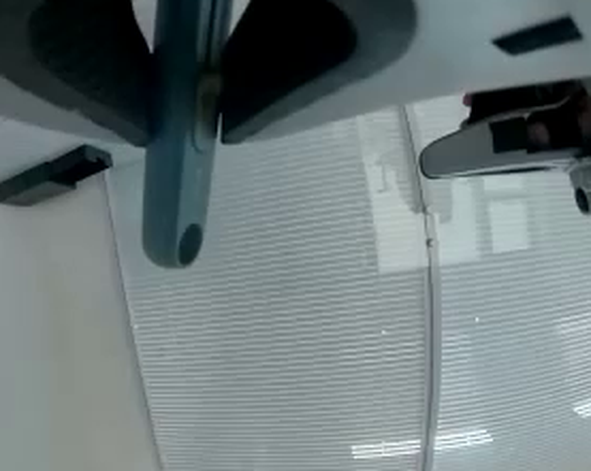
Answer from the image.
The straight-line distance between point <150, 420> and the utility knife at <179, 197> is 1249 mm.
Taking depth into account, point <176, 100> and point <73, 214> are 1177 mm apart.
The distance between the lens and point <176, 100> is 101 mm.
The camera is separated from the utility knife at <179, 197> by 108 mm.
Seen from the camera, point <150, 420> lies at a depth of 1005 mm.
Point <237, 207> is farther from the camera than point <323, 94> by 973 mm.
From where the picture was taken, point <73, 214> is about 1000 mm away.
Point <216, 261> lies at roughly 1049 mm from the camera.
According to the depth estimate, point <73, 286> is 991 mm from the camera.
